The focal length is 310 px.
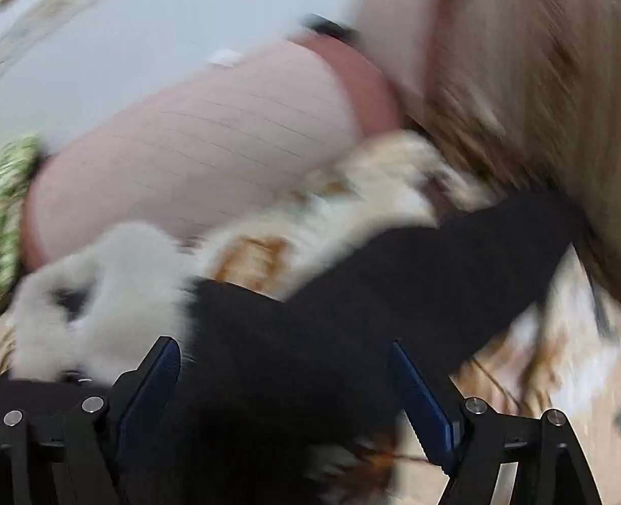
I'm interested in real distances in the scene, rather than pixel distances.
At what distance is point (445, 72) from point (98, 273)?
0.615 meters

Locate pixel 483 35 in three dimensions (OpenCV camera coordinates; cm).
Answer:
(26.8, -32.1, 32.7)

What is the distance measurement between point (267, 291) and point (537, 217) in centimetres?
33.1

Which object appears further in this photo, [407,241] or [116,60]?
[116,60]

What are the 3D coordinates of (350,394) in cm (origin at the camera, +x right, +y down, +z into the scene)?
(3.2, 10.9, 22.2)

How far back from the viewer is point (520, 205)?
0.953 ft

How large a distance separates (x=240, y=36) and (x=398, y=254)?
624 mm

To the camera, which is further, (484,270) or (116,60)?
(116,60)

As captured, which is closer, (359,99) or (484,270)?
(484,270)

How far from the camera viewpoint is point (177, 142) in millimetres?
448

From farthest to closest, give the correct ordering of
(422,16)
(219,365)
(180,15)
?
(180,15) > (422,16) > (219,365)

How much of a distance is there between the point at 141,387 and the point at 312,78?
1.717ft

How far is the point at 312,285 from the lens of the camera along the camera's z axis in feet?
0.867

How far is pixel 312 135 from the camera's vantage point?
0.483m

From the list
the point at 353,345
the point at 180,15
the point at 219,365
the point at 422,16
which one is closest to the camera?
the point at 353,345

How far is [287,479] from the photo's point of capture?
20.1cm

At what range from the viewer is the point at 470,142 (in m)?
0.414

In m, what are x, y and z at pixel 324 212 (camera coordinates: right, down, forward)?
(0.020, -0.058, 0.448)

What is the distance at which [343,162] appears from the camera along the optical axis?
504 mm

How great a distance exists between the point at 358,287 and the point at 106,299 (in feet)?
0.916

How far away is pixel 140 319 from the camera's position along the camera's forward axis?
293mm

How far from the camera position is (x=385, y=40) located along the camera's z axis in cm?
49.0

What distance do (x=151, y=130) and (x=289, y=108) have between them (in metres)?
0.233
